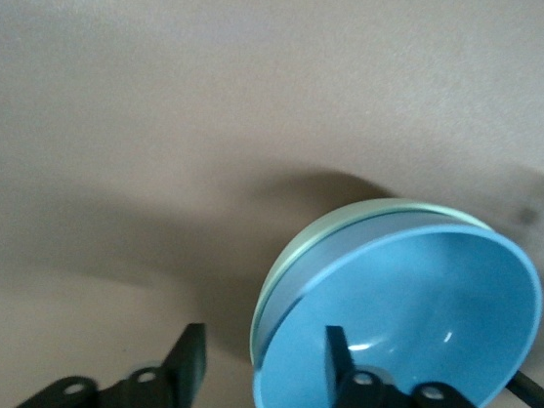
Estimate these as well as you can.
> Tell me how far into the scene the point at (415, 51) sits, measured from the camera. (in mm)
186
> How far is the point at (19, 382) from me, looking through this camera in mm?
231
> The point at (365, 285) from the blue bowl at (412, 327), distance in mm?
39
